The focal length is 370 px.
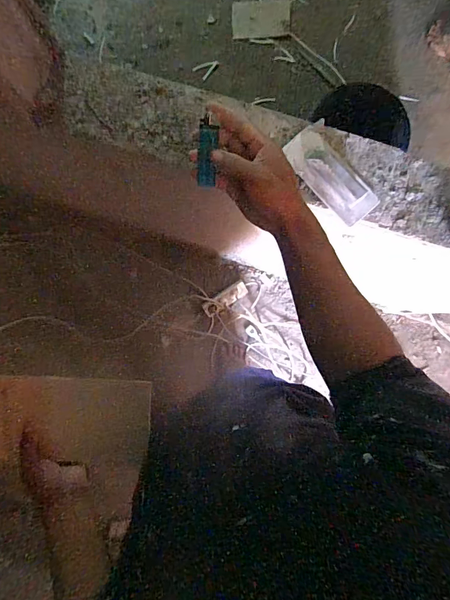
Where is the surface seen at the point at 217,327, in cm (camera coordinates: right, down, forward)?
(-3.0, 11.2, 149.2)

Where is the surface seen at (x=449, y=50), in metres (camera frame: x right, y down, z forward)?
(0.880, -0.977, 1.467)

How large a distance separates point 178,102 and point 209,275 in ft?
2.96

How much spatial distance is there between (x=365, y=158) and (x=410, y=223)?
0.430 feet

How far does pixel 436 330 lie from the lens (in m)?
1.50

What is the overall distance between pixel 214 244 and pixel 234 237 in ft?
0.27

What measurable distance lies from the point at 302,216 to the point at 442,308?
1234 millimetres

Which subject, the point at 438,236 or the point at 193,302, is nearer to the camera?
the point at 438,236

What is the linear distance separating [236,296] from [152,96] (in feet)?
2.99

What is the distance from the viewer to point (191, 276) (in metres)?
1.49

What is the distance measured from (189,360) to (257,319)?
32.2 cm

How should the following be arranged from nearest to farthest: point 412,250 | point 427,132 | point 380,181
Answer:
1. point 380,181
2. point 412,250
3. point 427,132

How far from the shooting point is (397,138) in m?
1.18

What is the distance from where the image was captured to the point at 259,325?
146.8 centimetres

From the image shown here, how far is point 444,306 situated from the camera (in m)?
1.42

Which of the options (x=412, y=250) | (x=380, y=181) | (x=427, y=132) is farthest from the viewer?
(x=427, y=132)

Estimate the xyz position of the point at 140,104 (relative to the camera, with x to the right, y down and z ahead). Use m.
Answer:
(-0.142, -0.328, 0.627)

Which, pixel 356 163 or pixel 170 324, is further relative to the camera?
pixel 170 324

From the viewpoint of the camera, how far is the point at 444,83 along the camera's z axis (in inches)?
60.21

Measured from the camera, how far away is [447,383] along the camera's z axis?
1.55 meters

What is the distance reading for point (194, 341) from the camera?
1.51 m

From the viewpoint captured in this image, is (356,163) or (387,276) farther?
(387,276)

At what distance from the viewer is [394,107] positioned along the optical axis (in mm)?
1164
